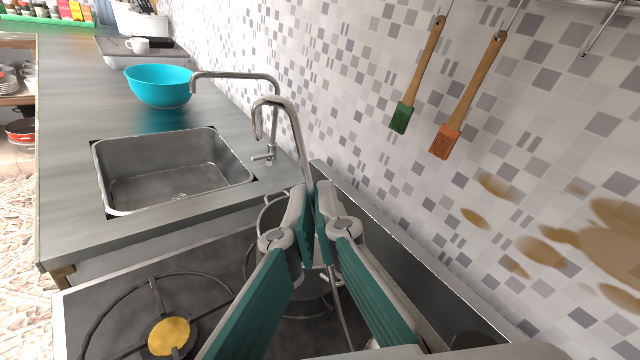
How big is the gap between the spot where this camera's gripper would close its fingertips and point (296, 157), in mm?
841

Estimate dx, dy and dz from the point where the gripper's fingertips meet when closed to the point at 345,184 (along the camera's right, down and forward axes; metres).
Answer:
(0.073, -0.006, 0.574)

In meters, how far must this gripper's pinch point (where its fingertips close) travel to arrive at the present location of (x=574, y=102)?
0.443

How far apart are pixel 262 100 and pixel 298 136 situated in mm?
26

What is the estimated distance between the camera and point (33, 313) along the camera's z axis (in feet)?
4.138

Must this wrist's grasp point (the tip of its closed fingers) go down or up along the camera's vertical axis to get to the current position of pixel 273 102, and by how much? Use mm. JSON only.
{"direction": "up", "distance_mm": 58}

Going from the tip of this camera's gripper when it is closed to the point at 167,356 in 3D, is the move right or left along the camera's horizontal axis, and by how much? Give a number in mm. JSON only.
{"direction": "left", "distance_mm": 269}

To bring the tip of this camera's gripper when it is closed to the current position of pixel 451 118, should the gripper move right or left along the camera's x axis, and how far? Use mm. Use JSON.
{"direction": "right", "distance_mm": 227}

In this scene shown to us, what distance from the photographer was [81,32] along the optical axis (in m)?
1.764

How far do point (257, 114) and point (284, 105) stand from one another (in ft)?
0.065

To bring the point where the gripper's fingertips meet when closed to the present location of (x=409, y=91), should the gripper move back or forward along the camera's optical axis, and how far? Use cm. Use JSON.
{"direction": "forward", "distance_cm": 34.1}

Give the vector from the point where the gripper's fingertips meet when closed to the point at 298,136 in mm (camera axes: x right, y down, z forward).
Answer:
(-8, -42, -25)

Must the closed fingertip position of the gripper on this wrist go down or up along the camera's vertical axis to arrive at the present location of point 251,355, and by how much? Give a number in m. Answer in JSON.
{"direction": "down", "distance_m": 0.039}

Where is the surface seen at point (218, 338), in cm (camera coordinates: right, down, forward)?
(-3.0, 4.6, 7.9)

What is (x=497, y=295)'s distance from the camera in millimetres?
540

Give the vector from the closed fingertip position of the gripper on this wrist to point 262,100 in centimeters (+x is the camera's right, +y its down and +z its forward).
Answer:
(-2.6, -5.9, -3.4)

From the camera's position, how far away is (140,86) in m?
1.038

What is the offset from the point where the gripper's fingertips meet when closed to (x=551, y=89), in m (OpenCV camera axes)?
(0.346, -0.152, 0.232)

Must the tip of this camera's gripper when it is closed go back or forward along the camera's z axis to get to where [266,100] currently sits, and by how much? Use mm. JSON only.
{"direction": "back", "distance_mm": 34}
